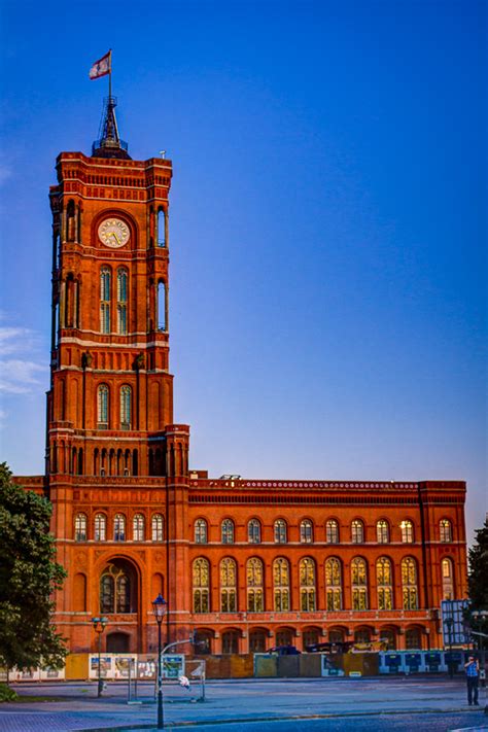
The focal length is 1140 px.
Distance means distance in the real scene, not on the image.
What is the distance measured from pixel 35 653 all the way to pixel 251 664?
1131 inches

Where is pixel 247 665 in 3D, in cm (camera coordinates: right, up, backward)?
(25, -2084, -7919)

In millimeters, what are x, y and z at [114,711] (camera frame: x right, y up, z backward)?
(-5207, -13940, -45875)

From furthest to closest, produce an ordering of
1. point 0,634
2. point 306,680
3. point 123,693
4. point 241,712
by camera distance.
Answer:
point 306,680 → point 123,693 → point 0,634 → point 241,712

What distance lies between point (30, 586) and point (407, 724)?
2195 centimetres

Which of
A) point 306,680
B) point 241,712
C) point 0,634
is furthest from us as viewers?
point 306,680

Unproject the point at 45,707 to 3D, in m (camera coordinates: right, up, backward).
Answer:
(-8.38, -14.45, -48.12)

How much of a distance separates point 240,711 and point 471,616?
88.9ft

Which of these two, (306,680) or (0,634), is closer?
(0,634)

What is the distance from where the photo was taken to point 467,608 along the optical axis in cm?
7100

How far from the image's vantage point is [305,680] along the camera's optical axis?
72.6 meters

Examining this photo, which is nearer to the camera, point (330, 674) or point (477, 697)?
point (477, 697)

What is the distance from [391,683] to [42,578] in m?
22.3

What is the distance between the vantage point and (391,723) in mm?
37000

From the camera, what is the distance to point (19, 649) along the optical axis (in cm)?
5228

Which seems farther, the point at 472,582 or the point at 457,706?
the point at 472,582

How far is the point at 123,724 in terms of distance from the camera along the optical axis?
3912 cm

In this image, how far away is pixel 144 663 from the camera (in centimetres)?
7150

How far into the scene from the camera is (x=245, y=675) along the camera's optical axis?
260ft

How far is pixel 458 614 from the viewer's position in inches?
3041

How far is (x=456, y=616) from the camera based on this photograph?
77188 mm

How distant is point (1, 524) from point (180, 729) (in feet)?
59.4

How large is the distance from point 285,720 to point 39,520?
2040 centimetres
